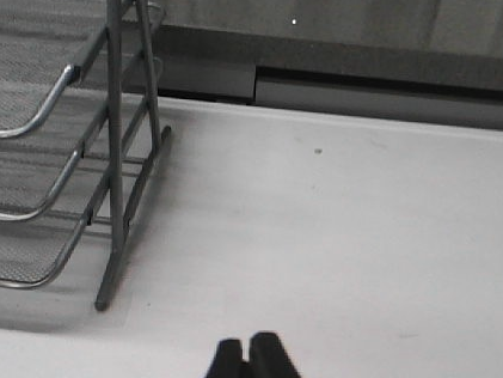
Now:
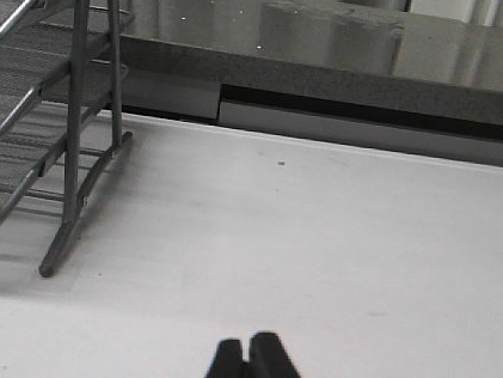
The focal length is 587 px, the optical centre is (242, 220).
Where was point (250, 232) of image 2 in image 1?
[287, 242]
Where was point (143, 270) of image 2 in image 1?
[188, 296]
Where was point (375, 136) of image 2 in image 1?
[416, 110]
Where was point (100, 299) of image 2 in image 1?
[151, 333]
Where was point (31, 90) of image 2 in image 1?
[74, 153]
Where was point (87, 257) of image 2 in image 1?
[136, 285]
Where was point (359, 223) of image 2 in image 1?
[395, 222]
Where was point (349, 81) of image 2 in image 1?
[388, 58]
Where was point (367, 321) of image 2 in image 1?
[399, 343]
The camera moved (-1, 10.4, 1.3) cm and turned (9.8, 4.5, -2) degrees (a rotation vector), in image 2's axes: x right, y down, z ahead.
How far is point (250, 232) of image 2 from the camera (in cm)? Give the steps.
In image 1: (287, 242)
Lens distortion: small
Corrected for the turn = (287, 242) rotated by (-9.8, -4.5, 2) degrees = (239, 345)
Shift in y = 345 - 232 = 113 px
Pixels from centre = 345 - 220 = 125 px
Depth = (focal length * move down - pixels from centre * move ahead) / shift = (587 * 10.4 - 125 * 1.3) / 113 = (6104.8 - 162.5) / 113 = 5942.3 / 113 = 52.6 cm
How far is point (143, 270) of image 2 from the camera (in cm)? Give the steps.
In image 1: (188, 296)
Lens distortion: small
Corrected for the turn = (188, 296) rotated by (-9.8, -4.5, 2) degrees = (133, 400)
Shift in y = 400 - 270 = 130 px
Pixels from centre = 400 - 220 = 180 px
Depth = (focal length * move down - pixels from centre * move ahead) / shift = (587 * 10.4 - 180 * 1.3) / 130 = (6104.8 - 234) / 130 = 5870.8 / 130 = 45.2 cm
